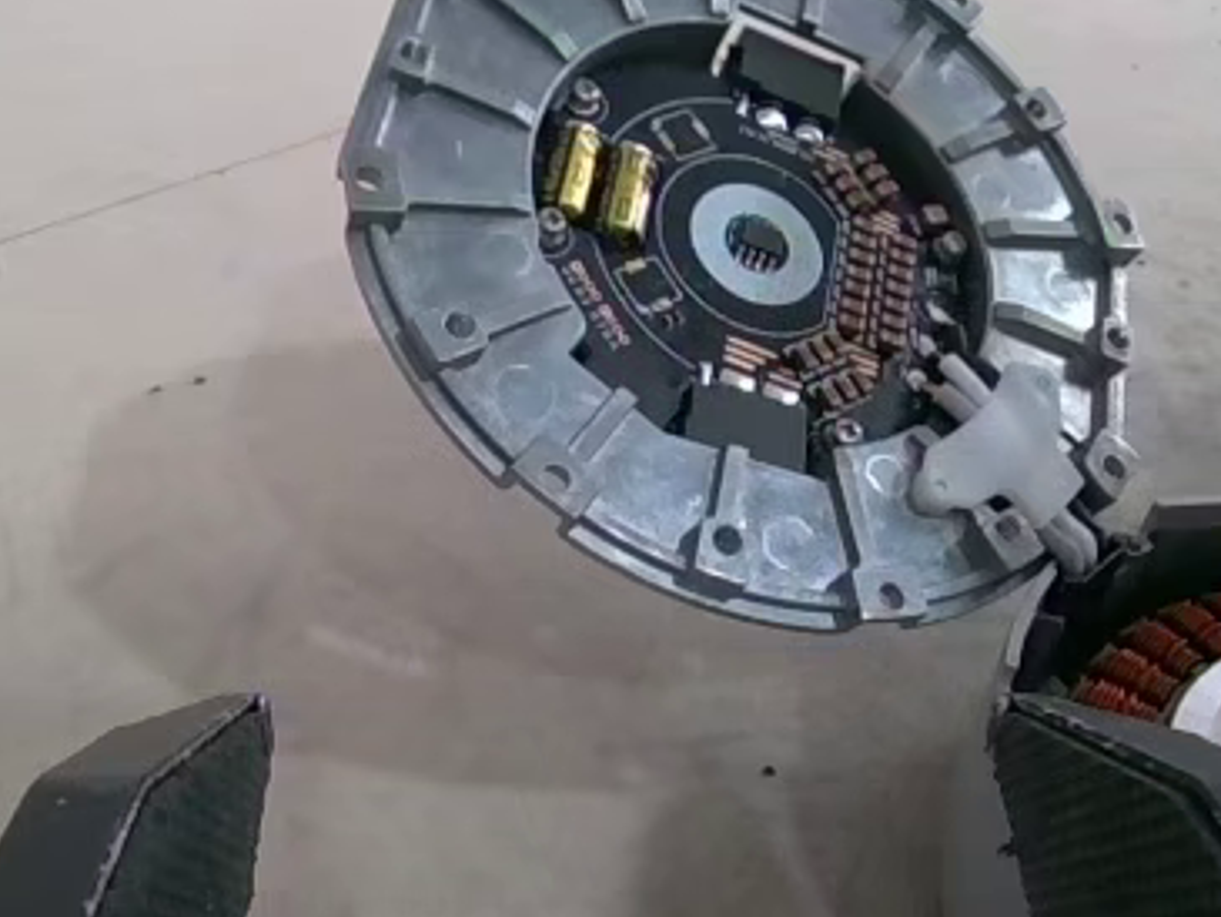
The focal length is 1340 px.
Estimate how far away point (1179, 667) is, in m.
0.136
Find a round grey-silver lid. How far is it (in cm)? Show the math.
Pixel: (801, 430)
Opposite edges: (367, 92), (1123, 417)
Size in the image = √((1123 − 367)² + (417 − 92)²) = 823 px
Real size ≈ 8.6 cm
Depth = focal length × real size / size in the image = 1340 × 8.6 / 823 = 14.0 cm
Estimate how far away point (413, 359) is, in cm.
12.0
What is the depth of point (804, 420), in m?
0.135
